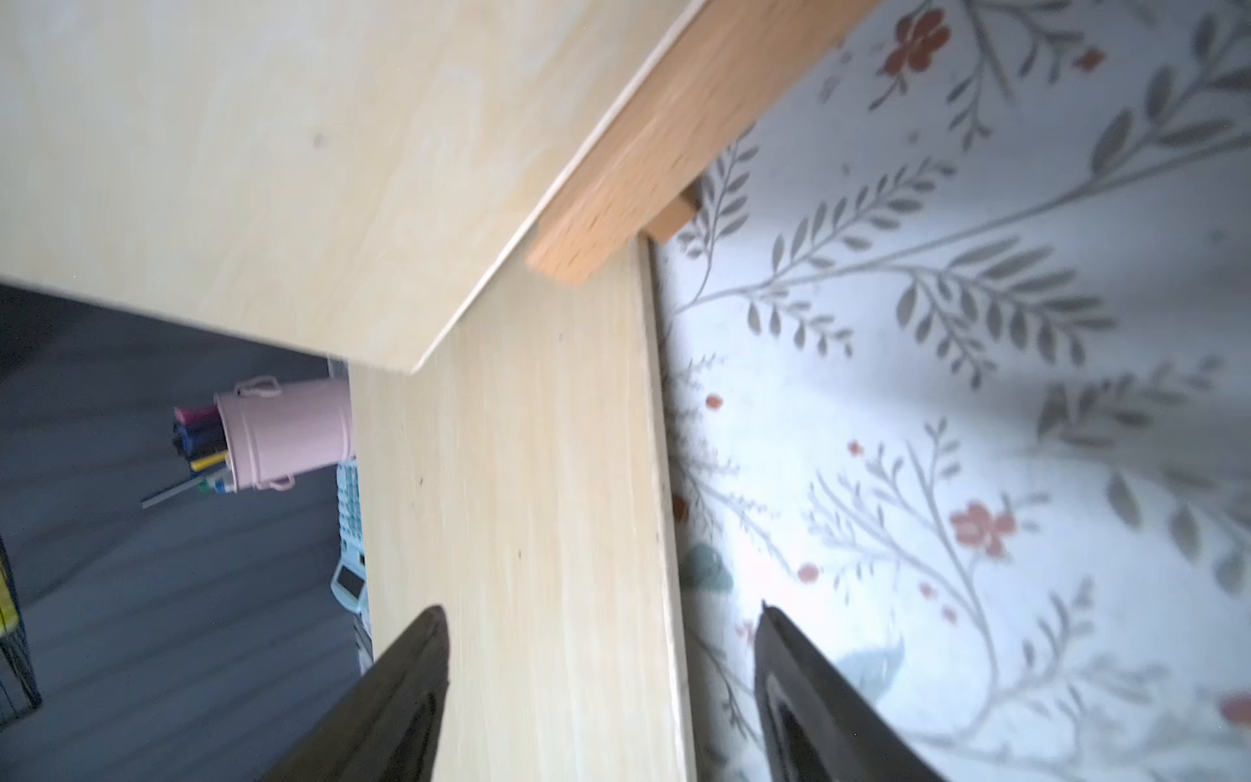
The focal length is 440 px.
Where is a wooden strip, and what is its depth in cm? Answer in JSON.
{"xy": [649, 154], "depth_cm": 10.2}
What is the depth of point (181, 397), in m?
0.50
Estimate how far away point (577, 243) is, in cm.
12.4
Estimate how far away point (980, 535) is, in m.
0.11
